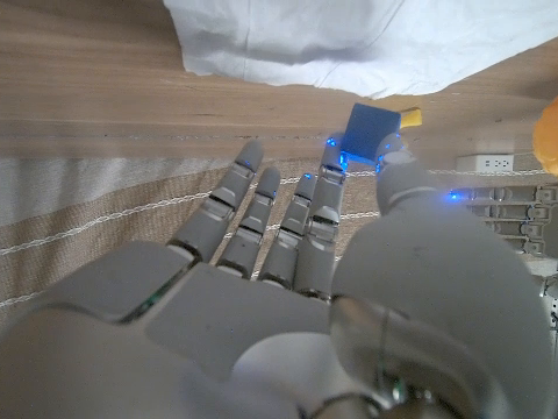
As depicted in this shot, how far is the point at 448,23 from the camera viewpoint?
125 mm

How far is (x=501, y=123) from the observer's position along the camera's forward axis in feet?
1.149

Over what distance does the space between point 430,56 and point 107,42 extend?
186 mm

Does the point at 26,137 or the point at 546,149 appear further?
the point at 26,137

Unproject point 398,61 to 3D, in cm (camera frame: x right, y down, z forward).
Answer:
(7.6, -8.7, 16.4)

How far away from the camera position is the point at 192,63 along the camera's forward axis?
16.5 centimetres

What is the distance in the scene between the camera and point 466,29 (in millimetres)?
129

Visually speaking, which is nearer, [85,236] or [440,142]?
[440,142]

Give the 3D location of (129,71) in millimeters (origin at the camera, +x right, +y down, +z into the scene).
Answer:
(-100, -86, 185)

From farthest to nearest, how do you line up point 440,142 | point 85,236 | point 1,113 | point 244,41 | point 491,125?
point 85,236 → point 440,142 → point 491,125 → point 1,113 → point 244,41

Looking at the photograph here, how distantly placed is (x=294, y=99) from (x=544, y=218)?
0.320 m

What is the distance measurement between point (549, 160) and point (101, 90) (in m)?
0.372

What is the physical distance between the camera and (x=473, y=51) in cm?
15.0

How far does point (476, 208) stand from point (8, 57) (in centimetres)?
48.1

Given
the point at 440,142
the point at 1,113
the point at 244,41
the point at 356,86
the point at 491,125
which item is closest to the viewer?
the point at 244,41

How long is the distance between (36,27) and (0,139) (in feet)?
1.222

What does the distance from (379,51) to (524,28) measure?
71 mm

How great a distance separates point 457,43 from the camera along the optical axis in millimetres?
141

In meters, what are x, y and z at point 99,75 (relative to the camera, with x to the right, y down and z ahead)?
(-0.123, -0.085, 0.190)

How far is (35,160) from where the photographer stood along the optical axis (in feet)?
1.990

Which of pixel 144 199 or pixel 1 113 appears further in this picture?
pixel 144 199

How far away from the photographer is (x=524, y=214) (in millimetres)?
308

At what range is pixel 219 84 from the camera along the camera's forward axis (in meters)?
0.207
